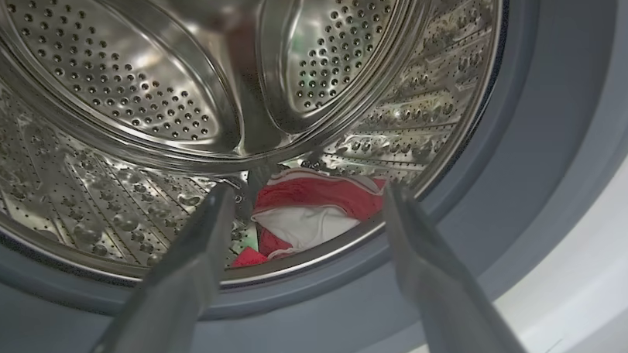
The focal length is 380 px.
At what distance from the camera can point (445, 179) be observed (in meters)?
0.257

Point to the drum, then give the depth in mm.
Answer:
[115,59], 476 mm

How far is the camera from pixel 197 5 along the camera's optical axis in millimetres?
451

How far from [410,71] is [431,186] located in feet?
0.944

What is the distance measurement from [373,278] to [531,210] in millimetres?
117

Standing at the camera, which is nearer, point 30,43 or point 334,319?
point 334,319

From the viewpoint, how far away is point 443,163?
0.263m

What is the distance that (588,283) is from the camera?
236 mm

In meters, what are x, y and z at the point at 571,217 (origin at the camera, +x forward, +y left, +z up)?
(0.191, -0.130, -0.021)

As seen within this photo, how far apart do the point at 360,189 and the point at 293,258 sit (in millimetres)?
134

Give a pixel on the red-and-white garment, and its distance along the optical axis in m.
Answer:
(317, 210), 0.421 m

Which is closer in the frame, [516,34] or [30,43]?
[516,34]

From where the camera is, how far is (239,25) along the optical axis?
18.92 inches

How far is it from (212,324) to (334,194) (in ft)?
0.672

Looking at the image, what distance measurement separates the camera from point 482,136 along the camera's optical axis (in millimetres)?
228

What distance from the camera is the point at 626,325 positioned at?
0.842 ft

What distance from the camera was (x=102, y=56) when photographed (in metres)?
0.472

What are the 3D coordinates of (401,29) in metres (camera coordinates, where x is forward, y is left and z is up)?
(0.519, -0.119, 0.200)

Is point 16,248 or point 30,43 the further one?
point 30,43
